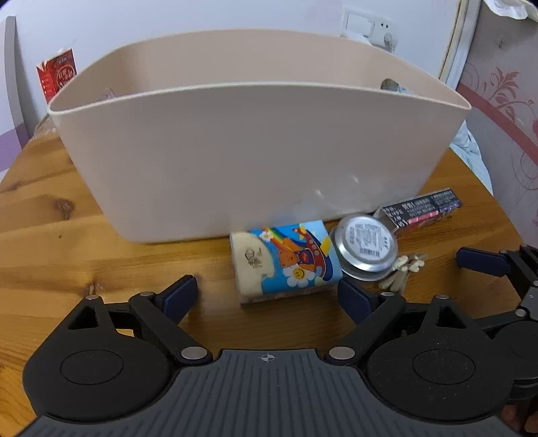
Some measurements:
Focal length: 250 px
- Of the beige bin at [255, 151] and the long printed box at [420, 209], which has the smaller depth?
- The beige bin.
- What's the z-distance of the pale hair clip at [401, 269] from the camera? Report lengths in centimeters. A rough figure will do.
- 16 centimeters.
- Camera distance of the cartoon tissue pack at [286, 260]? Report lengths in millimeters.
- 150 millimeters.
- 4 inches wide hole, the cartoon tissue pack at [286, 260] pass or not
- Yes.
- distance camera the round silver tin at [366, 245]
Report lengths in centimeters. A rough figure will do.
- 16 centimeters.
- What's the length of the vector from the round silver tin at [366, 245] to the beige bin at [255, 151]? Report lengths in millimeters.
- 102 millimeters.
